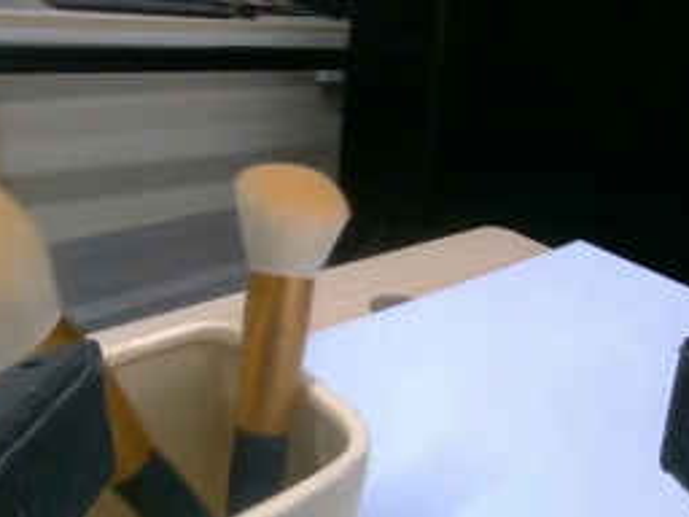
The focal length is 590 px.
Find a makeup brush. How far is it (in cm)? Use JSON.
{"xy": [289, 197], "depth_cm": 17.4}
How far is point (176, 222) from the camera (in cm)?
157.6
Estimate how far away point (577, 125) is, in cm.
109.6
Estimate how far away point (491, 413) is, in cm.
35.0
